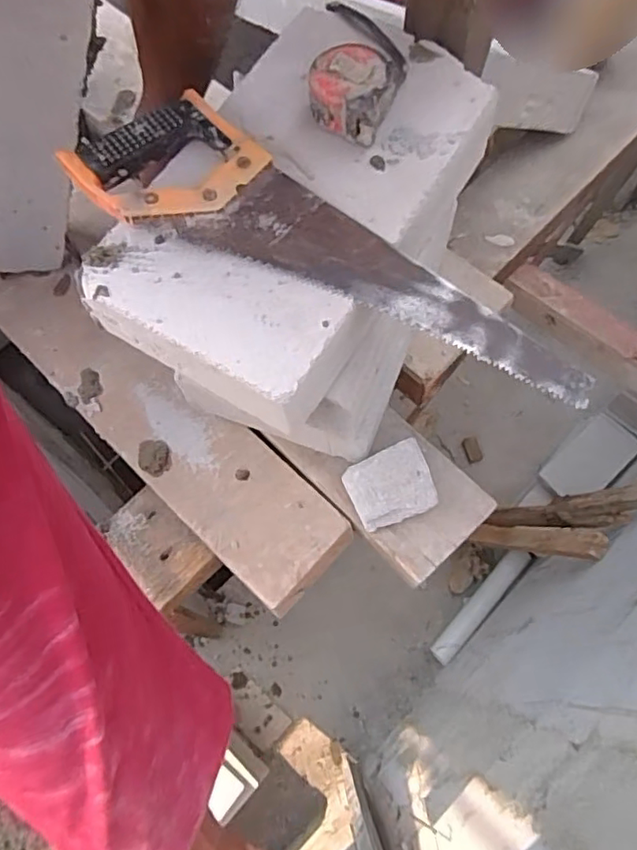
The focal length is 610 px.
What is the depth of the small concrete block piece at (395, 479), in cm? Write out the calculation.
Endpoints: (352, 503), (429, 467)
Real span ≈ 8.2 cm
Span in pixels = √((429 − 352)² + (503 − 467)²) = 85 px
Distance = focal length × real span ÷ span in pixels = 610 × 8.2 ÷ 85 = 58.8 cm
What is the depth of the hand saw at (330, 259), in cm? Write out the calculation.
Endpoints: (56, 156), (588, 378)
Real span ≈ 42.2 cm
Span in pixels = √((588 − 56)² + (378 − 156)²) = 576 px
Distance = focal length × real span ÷ span in pixels = 610 × 42.2 ÷ 576 = 44.7 cm
